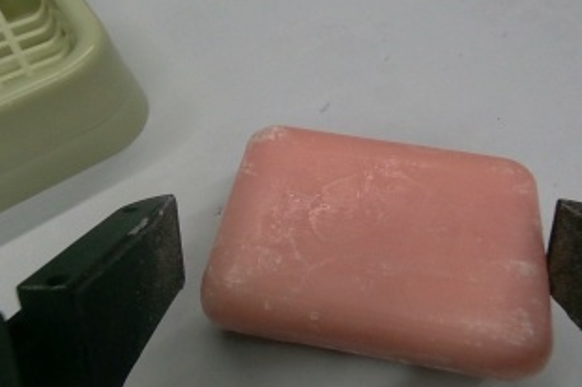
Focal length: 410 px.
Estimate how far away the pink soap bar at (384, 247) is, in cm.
8.3
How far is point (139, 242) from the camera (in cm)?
7.4
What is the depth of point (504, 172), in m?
0.090
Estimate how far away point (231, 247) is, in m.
0.080
